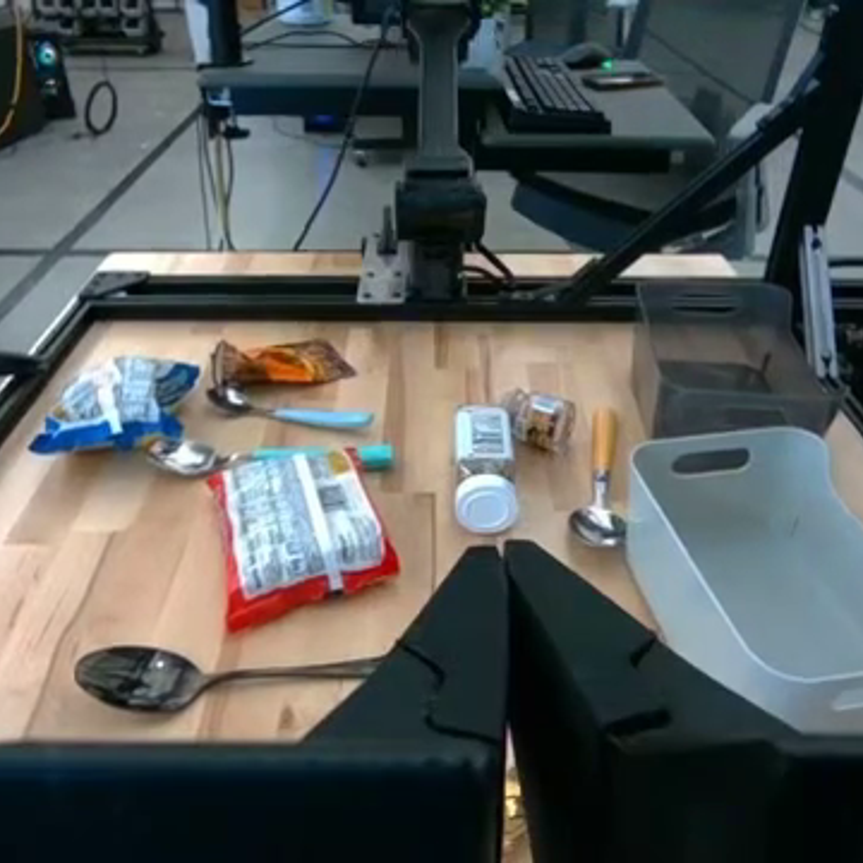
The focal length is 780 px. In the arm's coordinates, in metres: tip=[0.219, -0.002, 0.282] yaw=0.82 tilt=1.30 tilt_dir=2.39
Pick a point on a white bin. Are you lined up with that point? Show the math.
White bin: pixel (789, 610)
Where the gripper would land if lowered straight down: below the picture
Error right in the picture ≈ 0.214 m
Error up in the picture ≈ 0.259 m
Picture right, in the arm's axes = (cos(yaw), sin(yaw)) = (cos(0.82), sin(0.82)) = (0.682, 0.731)
Picture up, in the arm's axes = (-sin(yaw), cos(yaw)) = (-0.731, 0.682)
Move = error right × picture right + error up × picture up = 0.214 × (0.682, 0.731) + 0.259 × (-0.731, 0.682) = (-0.043, 0.333) m
Goal = tip + move = (0.219, -0.002) + (-0.043, 0.333) = (0.176, 0.331) m
Length of the move = √((-0.043)² + 0.333²) = 0.336 m
Lined up (within 0.02 m)? 0.336 ≥ 0.02, so no
